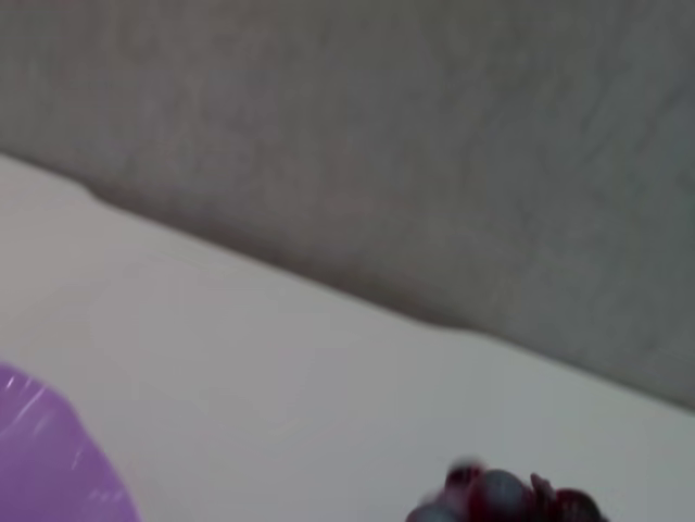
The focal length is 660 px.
Of the surface at column 51, row 221 and the surface at column 314, row 411, which has the smaller depth?
The surface at column 314, row 411 is closer.

Estimate the camera's range to the surface at column 34, row 314. Roughly is fine.
Depth: 0.43 meters.

Which of these two is further from the camera: the surface at column 300, row 61, the surface at column 673, row 496?
The surface at column 300, row 61 sits farther back.

